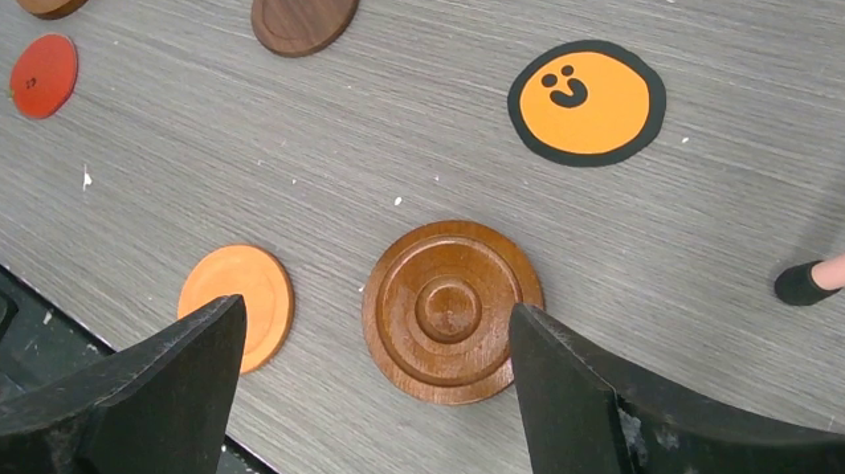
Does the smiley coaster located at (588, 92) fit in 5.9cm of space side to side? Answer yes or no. no
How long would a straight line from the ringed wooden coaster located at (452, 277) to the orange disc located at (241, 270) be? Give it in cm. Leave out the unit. 14.9
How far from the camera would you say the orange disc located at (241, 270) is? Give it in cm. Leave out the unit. 39.7
